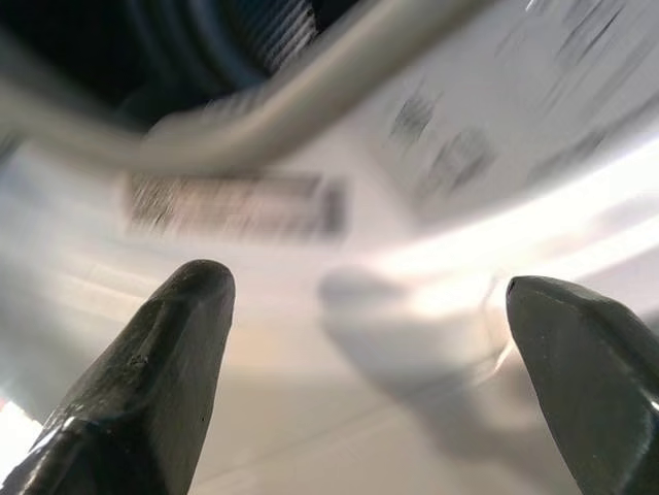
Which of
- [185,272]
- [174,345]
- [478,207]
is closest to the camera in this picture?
[174,345]

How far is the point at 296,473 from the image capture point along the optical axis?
15.2cm

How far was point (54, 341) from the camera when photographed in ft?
0.561

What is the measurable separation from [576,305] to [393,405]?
0.289 ft

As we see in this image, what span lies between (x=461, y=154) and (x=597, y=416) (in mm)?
90

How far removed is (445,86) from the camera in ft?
0.455

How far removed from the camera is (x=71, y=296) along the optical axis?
170 millimetres

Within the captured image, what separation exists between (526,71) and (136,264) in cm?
15.6

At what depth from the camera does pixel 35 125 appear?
0.596ft

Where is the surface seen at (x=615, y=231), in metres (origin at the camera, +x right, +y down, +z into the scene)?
(0.079, -0.004, 0.117)

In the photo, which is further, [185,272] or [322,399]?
[322,399]

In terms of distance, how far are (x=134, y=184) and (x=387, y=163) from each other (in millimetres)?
104

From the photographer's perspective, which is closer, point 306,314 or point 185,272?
point 185,272

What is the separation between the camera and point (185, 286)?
78 mm

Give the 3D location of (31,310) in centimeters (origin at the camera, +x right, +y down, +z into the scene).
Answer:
(-12.4, 2.6, 17.1)

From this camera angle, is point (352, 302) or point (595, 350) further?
point (352, 302)

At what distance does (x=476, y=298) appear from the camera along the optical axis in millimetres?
133

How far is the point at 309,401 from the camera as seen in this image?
154 mm

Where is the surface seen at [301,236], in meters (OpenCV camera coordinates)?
(-0.011, -0.004, 0.152)

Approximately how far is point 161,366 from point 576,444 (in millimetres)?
73

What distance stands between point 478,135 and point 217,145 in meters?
0.096

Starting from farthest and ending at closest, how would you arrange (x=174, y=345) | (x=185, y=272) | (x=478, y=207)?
(x=478, y=207), (x=185, y=272), (x=174, y=345)

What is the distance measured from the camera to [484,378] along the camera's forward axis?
13.6cm
